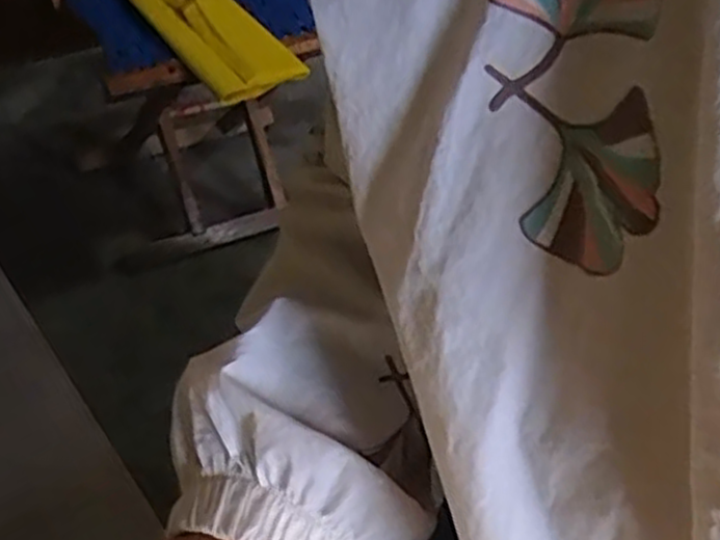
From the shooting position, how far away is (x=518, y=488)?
0.697 feet

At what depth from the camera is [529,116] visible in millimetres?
186

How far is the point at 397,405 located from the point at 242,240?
2.539 ft

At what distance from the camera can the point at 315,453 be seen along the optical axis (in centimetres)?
25.7

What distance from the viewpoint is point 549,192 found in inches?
7.50

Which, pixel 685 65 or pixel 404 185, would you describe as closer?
pixel 685 65

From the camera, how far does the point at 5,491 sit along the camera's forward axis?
315 millimetres

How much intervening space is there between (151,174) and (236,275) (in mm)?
208

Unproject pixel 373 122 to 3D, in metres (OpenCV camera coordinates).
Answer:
(0.004, -0.039, 0.210)

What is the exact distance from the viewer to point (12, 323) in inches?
14.91

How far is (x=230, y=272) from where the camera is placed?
1.013m

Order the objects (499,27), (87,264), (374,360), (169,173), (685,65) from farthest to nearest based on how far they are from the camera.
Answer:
(169,173)
(87,264)
(374,360)
(499,27)
(685,65)

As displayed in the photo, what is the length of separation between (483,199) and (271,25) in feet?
2.594

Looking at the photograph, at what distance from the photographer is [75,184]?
1030mm

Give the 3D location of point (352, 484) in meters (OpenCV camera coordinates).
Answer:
(-0.003, 0.069, 0.263)

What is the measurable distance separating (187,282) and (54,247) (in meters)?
0.174

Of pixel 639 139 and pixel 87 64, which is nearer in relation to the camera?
pixel 639 139

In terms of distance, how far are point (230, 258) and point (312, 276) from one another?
2.390 feet

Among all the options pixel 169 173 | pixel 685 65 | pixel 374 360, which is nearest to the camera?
pixel 685 65

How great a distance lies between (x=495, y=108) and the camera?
0.616 feet

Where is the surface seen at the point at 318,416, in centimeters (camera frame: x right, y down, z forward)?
(-1.5, 5.1, 28.0)

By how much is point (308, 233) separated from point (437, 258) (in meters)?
0.127

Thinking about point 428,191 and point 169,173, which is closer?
point 428,191
